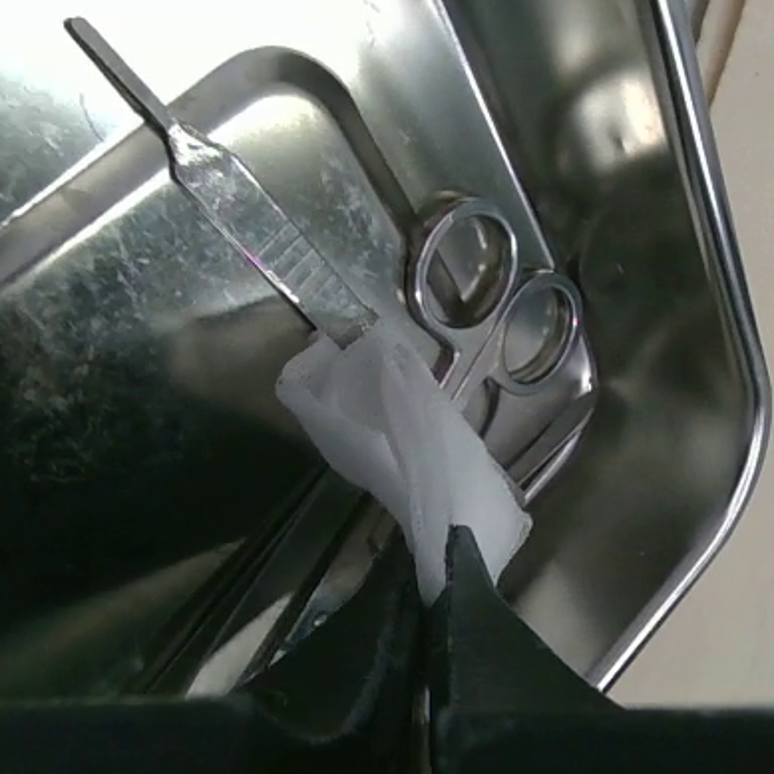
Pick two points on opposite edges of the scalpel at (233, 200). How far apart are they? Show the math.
True size: about 6.3 cm
Opposite edges: (72, 18), (354, 337)
Apparent size = sqrt((354 - 72)^2 + (337 - 18)^2) = 426 px
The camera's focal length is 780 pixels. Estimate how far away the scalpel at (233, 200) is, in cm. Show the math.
Distance from the camera = focal length * true size / apparent size = 780 * 6.3 / 426 = 11.5 cm
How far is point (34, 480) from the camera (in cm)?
11.6
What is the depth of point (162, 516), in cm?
13.1
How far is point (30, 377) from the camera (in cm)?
11.1
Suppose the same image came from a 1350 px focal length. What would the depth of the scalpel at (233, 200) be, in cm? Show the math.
Distance from the camera = focal length * true size / apparent size = 1350 * 6.3 / 426 = 20.0 cm
